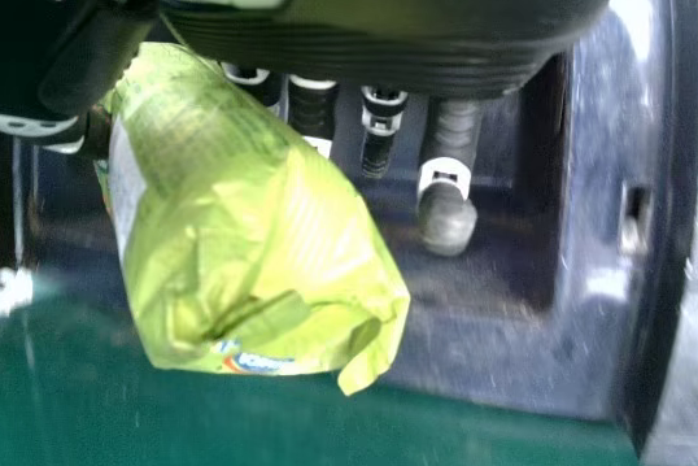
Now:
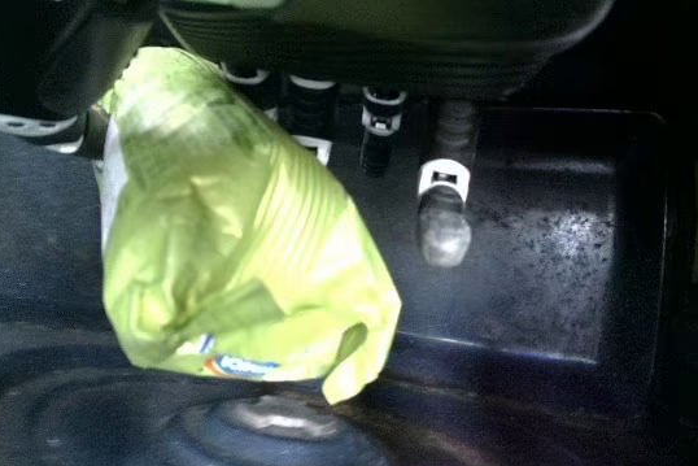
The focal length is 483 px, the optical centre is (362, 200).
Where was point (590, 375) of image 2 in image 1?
[509, 192]
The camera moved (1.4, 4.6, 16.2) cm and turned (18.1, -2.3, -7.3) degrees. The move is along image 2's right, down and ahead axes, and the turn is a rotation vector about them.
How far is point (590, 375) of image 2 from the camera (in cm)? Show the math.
Same point in image 1: (509, 192)
Lens distortion: too large to triangulate
Depth by eye ≈ 25.1 cm
